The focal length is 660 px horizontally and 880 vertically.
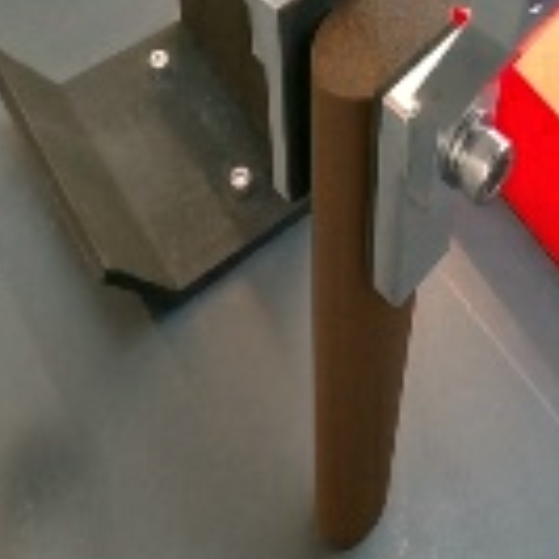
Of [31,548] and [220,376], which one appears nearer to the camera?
[31,548]

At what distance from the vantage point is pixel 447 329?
0.273m

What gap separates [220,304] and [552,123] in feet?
0.489

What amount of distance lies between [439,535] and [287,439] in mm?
63

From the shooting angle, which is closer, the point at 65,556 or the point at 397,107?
the point at 397,107

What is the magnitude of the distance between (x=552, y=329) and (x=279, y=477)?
0.126m

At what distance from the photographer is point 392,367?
184 mm

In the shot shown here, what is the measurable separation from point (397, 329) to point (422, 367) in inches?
3.72

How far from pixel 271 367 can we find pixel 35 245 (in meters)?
0.115

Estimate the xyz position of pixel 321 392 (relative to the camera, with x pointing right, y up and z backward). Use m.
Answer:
(0.013, -0.025, -0.192)

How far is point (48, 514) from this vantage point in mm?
240

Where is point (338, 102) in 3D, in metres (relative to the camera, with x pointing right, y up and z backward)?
(0.011, 0.025, -0.127)

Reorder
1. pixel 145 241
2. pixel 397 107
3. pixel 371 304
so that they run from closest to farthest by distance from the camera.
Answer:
pixel 397 107 → pixel 371 304 → pixel 145 241

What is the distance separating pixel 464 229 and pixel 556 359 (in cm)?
6.2

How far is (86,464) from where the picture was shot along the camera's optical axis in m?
0.249

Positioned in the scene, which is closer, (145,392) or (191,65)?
(145,392)

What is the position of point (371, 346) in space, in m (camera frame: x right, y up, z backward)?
(0.025, -0.014, -0.173)

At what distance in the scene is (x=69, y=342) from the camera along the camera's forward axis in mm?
275

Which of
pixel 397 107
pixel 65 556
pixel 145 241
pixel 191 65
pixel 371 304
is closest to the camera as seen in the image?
pixel 397 107

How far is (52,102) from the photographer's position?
1.035 feet

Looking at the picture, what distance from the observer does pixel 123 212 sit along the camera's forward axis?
292mm

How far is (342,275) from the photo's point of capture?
0.523 ft

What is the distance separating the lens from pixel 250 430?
254 millimetres
